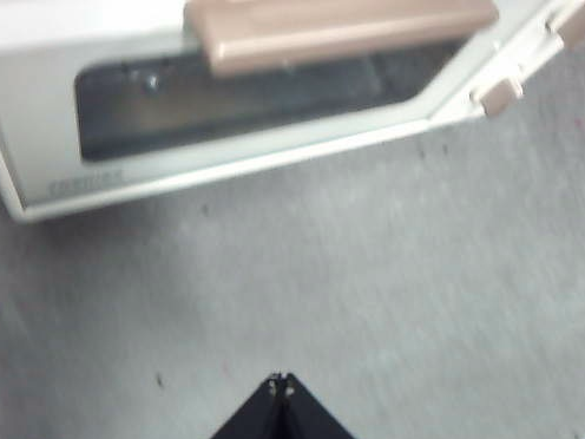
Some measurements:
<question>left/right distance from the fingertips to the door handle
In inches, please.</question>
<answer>right 0.8</answer>
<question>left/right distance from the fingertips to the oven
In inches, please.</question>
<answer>left 3.3</answer>
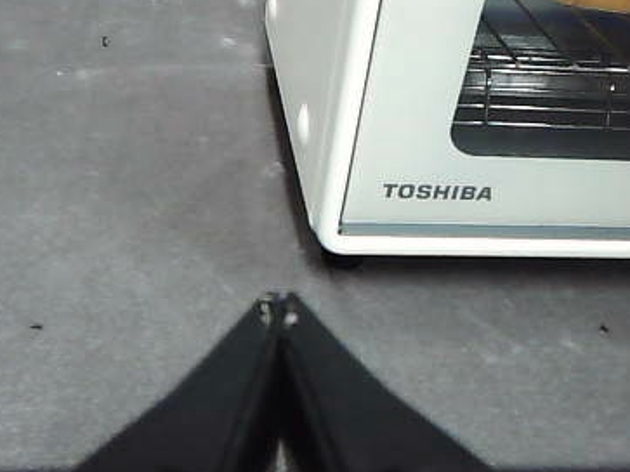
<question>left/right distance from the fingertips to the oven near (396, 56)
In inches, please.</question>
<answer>right 1.4</answer>
